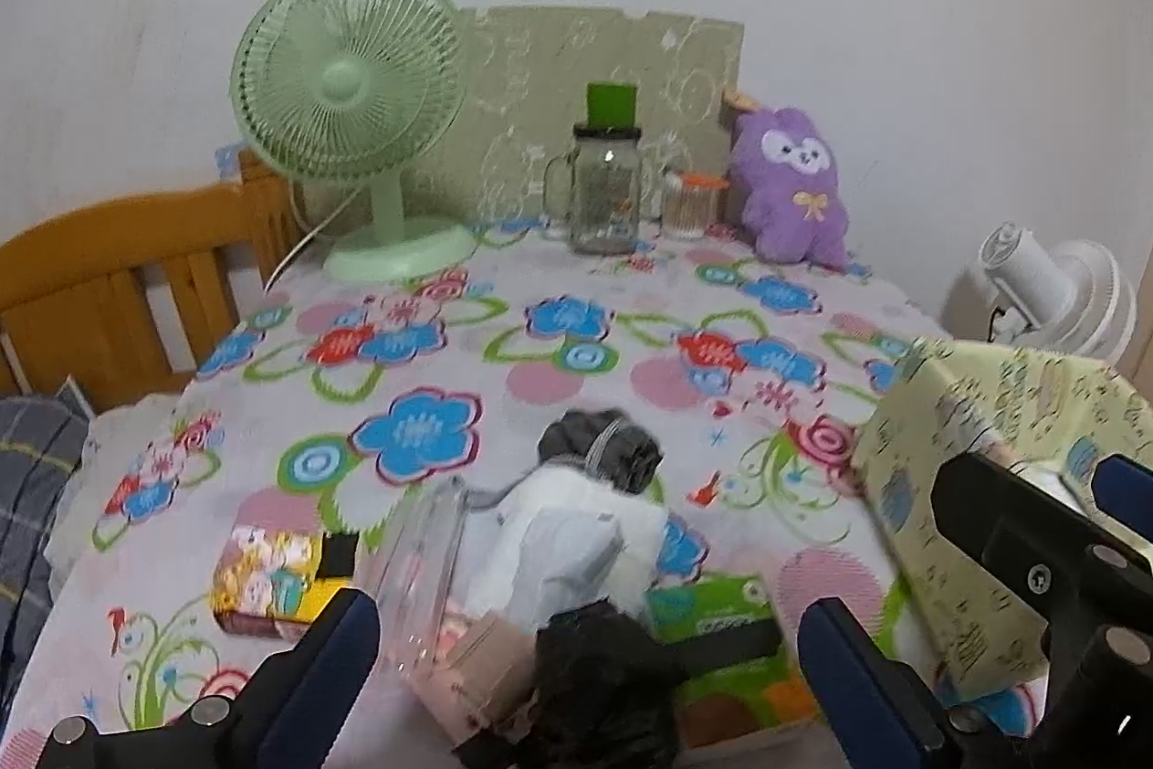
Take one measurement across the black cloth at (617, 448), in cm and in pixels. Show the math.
Actual size ≈ 6.0 cm
Edges: (549, 425), (659, 463)
Size in the image = √((659 − 549)² + (463 − 425)²) = 116 px
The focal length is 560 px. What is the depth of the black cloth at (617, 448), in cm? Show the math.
Depth = focal length × actual size / size in the image = 560 × 6.0 / 116 = 29.0 cm
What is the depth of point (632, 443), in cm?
27.9
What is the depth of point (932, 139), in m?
0.63
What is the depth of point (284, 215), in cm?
58.8
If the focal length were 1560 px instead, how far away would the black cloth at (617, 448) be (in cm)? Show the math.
Depth = focal length × actual size / size in the image = 1560 × 6.0 / 116 = 80.7 cm
